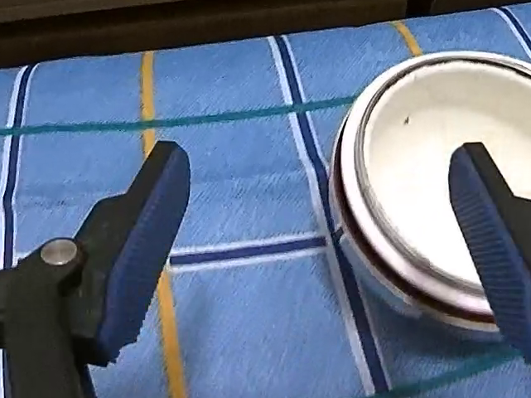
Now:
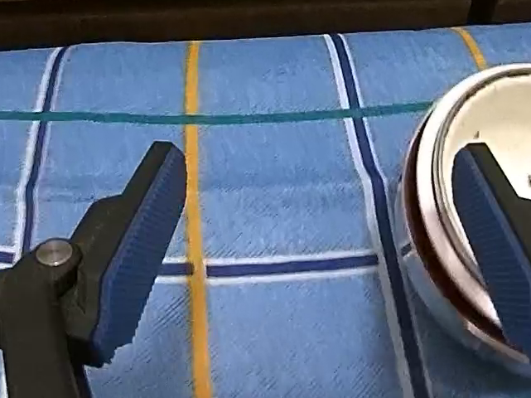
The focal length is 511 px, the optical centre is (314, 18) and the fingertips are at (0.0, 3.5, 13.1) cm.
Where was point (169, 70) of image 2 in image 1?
[126, 80]
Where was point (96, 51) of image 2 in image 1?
[59, 68]
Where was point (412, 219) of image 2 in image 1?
[341, 200]
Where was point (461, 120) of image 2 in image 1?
[385, 106]
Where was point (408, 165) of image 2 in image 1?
[336, 151]
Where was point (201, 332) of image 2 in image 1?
[169, 317]
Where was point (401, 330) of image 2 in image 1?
[351, 305]
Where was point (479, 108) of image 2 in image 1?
[407, 94]
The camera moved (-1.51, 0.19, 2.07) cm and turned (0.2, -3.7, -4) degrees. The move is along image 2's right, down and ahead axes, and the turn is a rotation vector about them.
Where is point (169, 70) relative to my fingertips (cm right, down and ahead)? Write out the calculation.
Same point in image 1: (126, 80)
Lens distortion: too large to triangulate
Depth by eye ~ 26.6 cm
Right of the camera ~ -7.8 cm
Down from the camera ~ 2.8 cm
Offset = (right, down, depth) - fingertips = (-7.8, 2.8, 26.6) - (0.0, 3.5, 13.1) = (-7.8, -0.7, 13.5) cm
If I closed now, would that point be between the fingertips? no
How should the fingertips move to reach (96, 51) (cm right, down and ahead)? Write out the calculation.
Same point in image 1: (59, 68)
Lens distortion: too large to triangulate
Depth by eye ~ 27.1 cm
Right of the camera ~ -12.4 cm
Down from the camera ~ 1.9 cm
Offset = (right, down, depth) - fingertips = (-12.4, 1.9, 27.1) - (0.0, 3.5, 13.1) = (-12.4, -1.6, 14.0) cm
If I closed now, would that point be between the fingertips? no
